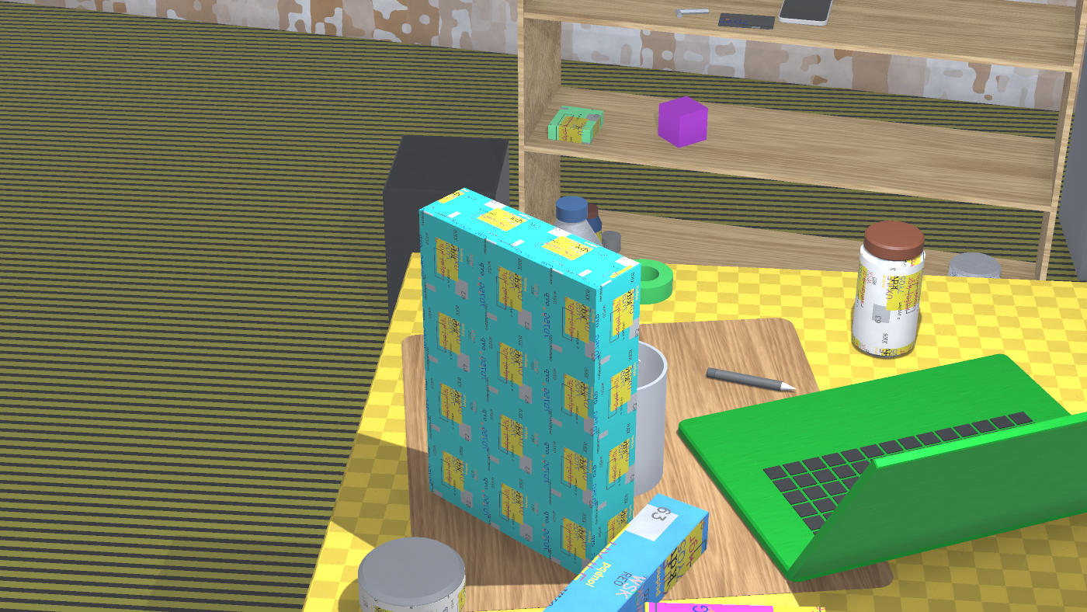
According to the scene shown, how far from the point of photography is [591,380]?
141.7 centimetres

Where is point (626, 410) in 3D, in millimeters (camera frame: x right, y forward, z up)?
(65, 1463, -82)

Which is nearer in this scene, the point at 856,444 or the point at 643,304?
the point at 856,444

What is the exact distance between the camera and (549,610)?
1426 millimetres

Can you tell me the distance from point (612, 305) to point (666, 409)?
35.4cm

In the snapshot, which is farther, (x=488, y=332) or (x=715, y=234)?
(x=715, y=234)

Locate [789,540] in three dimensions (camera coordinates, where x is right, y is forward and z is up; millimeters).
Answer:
(203, 1544, -194)

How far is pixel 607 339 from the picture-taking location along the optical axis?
1408 millimetres

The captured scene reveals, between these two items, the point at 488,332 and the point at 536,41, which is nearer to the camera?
the point at 488,332

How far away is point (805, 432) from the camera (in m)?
1.678

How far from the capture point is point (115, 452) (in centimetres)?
315.0

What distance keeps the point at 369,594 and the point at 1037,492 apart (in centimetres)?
54.1

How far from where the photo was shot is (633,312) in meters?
1.421

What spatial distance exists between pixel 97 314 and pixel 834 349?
2.053 meters

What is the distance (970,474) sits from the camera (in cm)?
140.6

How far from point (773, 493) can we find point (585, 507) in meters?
0.202

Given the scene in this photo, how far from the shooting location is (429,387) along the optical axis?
1563 millimetres
